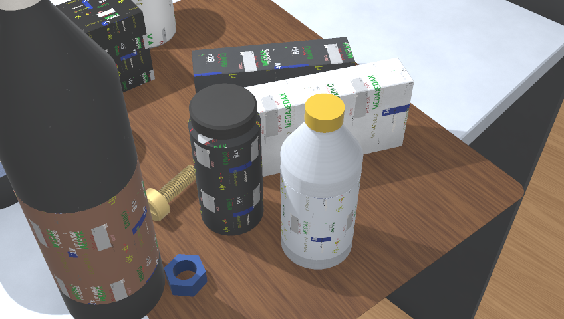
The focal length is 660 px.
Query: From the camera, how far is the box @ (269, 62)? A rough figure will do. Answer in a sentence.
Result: The range from the camera to the box @ (269, 62) is 0.74 m.
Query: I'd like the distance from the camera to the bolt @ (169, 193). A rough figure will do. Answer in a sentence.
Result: Looking through the camera, the bolt @ (169, 193) is about 0.63 m away.
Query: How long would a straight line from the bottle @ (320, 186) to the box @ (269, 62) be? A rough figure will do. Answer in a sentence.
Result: Between the bottle @ (320, 186) and the box @ (269, 62), the distance is 0.26 m.
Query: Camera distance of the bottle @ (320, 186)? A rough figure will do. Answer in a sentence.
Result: The distance between the camera and the bottle @ (320, 186) comes out to 0.51 m.
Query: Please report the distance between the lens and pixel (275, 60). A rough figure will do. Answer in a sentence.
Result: The depth at pixel (275, 60) is 0.74 m.
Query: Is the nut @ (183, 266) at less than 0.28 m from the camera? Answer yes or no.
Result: no
